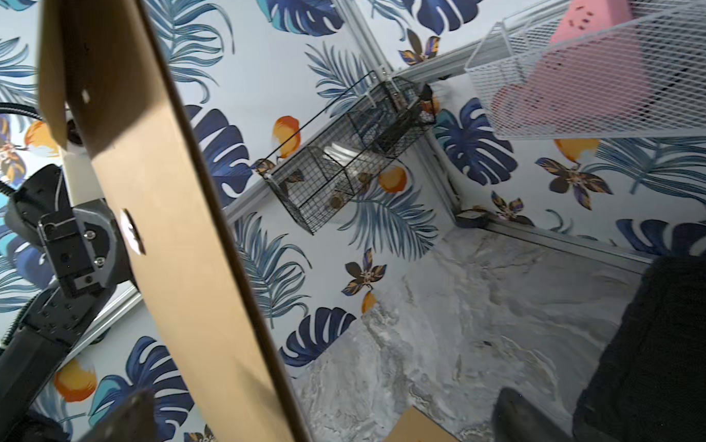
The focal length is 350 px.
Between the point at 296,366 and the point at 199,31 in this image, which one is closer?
the point at 199,31

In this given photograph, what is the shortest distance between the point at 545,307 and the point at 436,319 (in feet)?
0.660

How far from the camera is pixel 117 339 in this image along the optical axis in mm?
691

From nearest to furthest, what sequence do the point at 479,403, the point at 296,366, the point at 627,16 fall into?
the point at 627,16 < the point at 479,403 < the point at 296,366

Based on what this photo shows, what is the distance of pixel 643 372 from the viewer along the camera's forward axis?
1.363 ft

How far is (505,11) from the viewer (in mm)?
515

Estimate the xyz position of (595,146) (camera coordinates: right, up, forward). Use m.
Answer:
(0.377, 0.109, 0.570)

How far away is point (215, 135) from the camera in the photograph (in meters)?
0.710

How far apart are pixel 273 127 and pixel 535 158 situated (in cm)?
53.5

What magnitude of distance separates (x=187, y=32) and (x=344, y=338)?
28.19 inches

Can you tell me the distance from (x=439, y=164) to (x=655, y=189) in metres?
0.469

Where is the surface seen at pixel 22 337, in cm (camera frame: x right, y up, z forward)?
(-34.9, -11.5, 33.8)

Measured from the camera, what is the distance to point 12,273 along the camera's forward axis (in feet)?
1.955

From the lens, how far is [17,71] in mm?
554

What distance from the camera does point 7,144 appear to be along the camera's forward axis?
56.3 cm

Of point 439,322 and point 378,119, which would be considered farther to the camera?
point 378,119

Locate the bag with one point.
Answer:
(190, 258)

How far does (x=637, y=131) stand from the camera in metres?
0.344
